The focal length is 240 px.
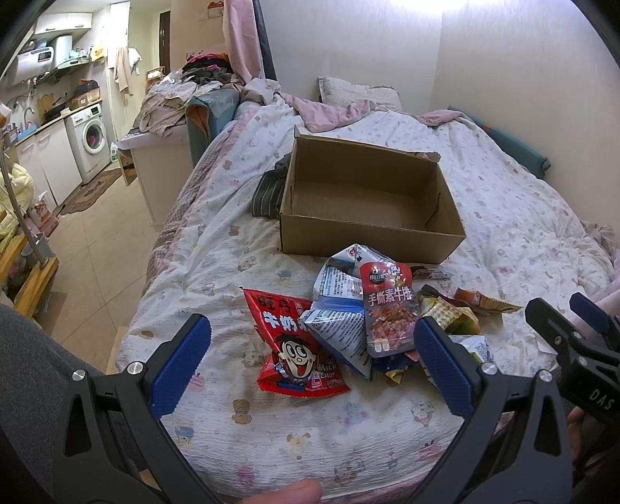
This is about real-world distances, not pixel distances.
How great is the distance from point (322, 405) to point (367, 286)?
5.11 inches

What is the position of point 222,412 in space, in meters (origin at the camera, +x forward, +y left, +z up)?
(0.179, 0.086, -0.158)

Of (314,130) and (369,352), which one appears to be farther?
(314,130)

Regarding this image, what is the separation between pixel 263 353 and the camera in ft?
0.819

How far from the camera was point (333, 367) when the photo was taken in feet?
0.755

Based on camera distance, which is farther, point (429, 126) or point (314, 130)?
point (429, 126)

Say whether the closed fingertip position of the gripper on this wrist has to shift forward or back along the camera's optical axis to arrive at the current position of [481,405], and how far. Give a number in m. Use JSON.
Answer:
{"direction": "back", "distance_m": 0.086}

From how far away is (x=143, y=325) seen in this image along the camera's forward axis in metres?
0.241

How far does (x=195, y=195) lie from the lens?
497 millimetres

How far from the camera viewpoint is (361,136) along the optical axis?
821 mm

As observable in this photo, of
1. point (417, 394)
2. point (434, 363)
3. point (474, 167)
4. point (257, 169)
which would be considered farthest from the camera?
point (474, 167)

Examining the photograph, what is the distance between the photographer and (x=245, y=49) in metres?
0.841

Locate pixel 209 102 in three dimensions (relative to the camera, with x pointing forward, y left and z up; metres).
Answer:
(0.483, 0.260, 0.370)

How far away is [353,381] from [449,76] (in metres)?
2.079

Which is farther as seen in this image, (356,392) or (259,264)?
(259,264)

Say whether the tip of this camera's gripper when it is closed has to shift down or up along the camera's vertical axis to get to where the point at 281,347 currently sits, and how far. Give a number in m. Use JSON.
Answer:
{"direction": "down", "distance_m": 0.050}

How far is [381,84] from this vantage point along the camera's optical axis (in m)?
1.474

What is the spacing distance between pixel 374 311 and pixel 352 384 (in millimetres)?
86

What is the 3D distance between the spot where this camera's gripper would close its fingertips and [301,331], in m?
0.113

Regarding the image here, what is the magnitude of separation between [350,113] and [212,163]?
28.72 inches

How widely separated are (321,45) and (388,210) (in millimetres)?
1579

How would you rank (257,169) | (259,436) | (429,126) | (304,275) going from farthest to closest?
(429,126)
(257,169)
(304,275)
(259,436)

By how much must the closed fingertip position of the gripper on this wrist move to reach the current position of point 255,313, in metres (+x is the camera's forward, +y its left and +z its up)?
(0.080, 0.051, -0.024)

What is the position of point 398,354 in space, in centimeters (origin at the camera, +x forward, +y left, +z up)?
(21.3, -8.7, -10.7)

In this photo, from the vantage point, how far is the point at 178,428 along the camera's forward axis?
0.500ft

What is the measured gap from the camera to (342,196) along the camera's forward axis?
462 millimetres

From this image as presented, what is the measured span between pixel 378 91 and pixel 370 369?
185.0cm
